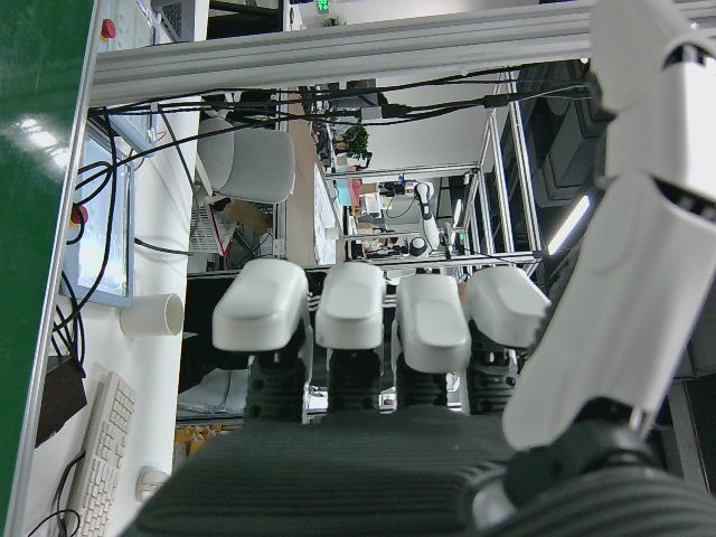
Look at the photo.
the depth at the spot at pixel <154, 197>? Looks like 1.166 m.
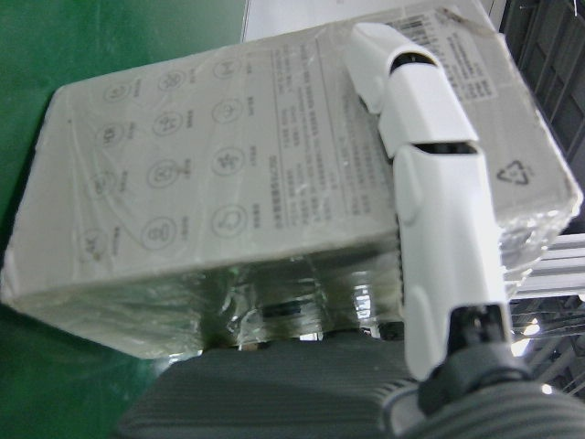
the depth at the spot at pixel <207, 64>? Looks like 0.155 m.
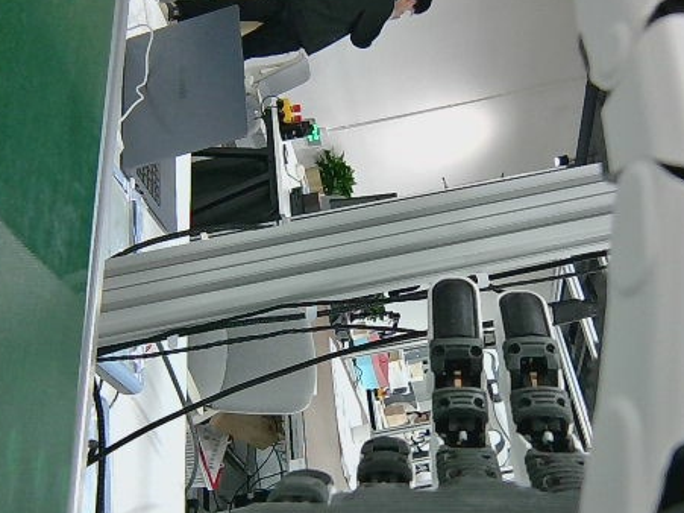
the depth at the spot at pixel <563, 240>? Looks like 0.492 m.
